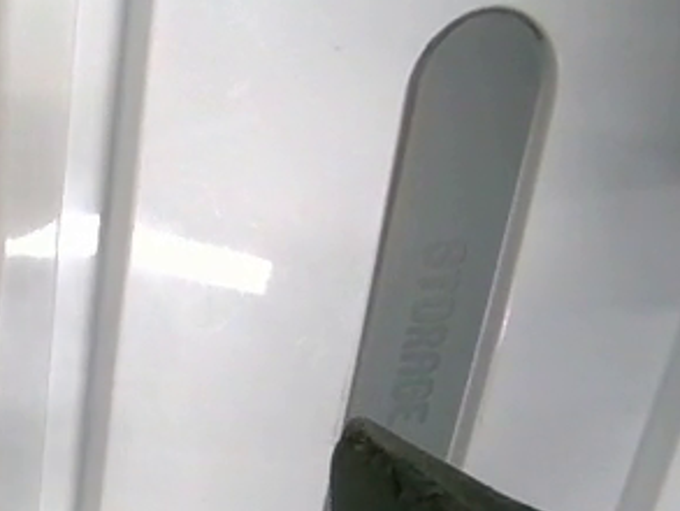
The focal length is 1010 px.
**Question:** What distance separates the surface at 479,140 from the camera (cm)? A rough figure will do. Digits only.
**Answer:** 24

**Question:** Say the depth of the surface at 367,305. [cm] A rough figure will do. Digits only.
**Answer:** 24

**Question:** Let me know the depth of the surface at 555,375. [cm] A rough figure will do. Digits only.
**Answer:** 29

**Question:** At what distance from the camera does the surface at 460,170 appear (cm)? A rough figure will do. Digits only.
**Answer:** 24

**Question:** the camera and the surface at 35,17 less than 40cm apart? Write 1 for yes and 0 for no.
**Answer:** 1

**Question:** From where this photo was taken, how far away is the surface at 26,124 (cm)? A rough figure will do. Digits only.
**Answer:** 18

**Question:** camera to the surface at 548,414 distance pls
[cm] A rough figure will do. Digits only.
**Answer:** 30

